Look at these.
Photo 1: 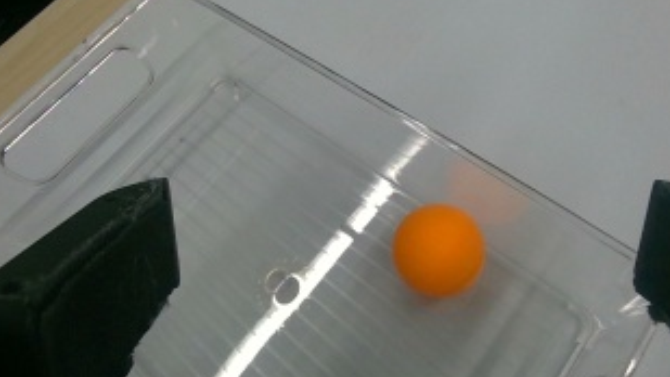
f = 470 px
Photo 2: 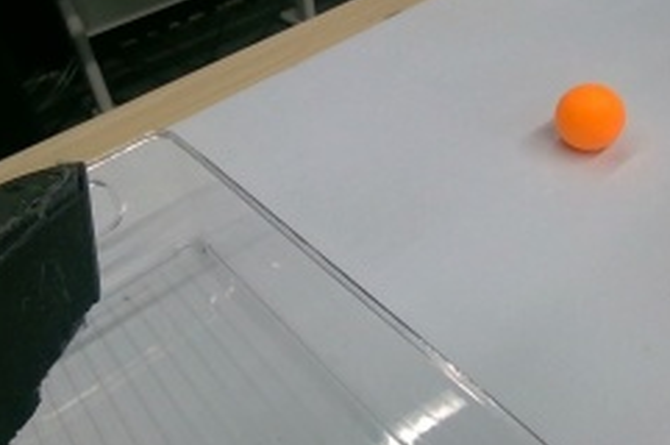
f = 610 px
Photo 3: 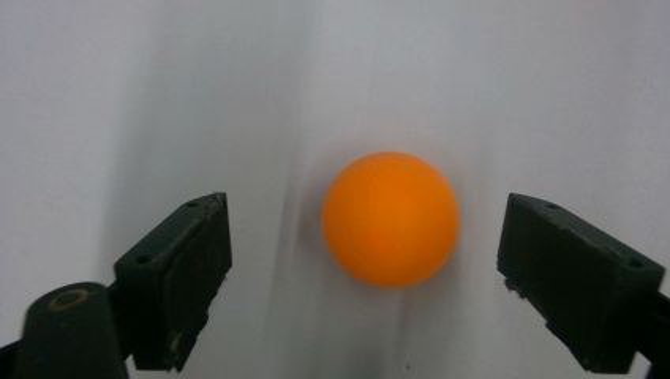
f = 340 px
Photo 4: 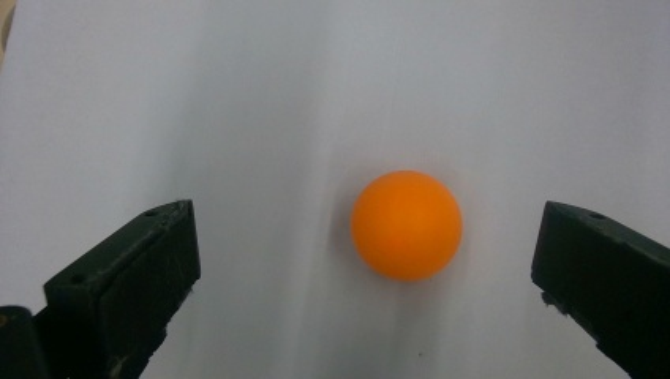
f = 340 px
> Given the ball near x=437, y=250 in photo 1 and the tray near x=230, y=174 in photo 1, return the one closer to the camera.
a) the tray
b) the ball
b
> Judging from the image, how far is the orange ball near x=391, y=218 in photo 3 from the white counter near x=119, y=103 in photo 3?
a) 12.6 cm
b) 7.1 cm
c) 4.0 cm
a
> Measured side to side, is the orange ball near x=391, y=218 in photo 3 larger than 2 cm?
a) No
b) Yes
b
